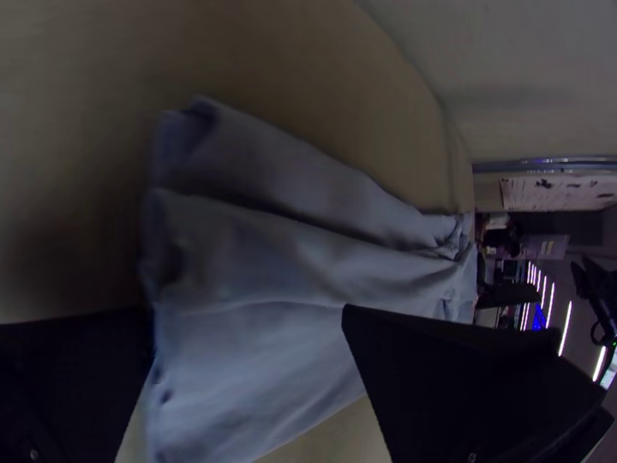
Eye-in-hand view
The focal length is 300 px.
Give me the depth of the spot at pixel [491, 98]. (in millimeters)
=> That's 468mm.
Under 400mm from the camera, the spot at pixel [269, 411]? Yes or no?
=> Yes.
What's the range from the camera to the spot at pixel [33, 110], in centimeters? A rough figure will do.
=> I'd estimate 6cm.
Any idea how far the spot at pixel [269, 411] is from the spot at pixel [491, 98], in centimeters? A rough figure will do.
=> approx 63cm
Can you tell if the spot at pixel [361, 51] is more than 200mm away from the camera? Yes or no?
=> Yes.
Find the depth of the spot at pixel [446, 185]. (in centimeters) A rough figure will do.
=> About 50cm from the camera.
